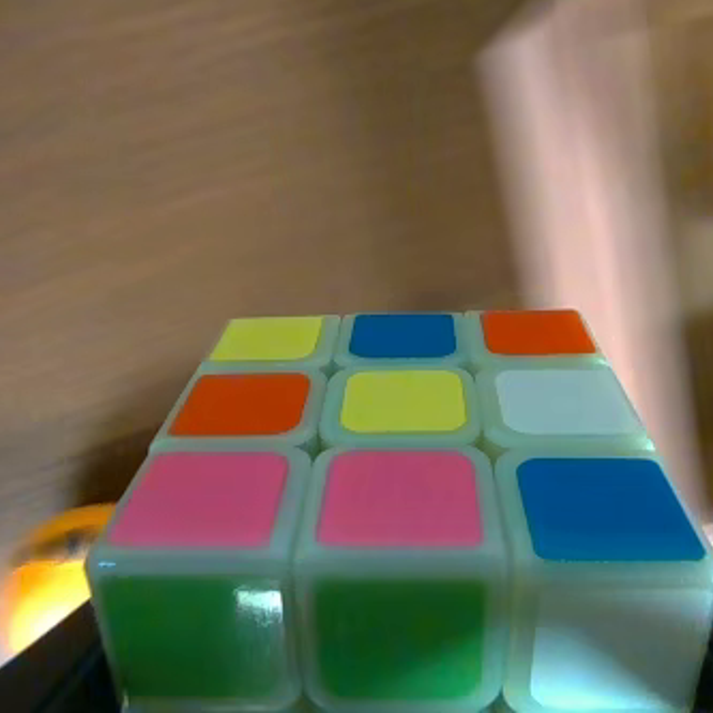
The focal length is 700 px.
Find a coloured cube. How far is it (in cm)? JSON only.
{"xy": [399, 566], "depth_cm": 6.0}
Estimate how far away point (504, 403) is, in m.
0.083
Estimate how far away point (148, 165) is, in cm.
29.1
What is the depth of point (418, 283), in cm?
31.1
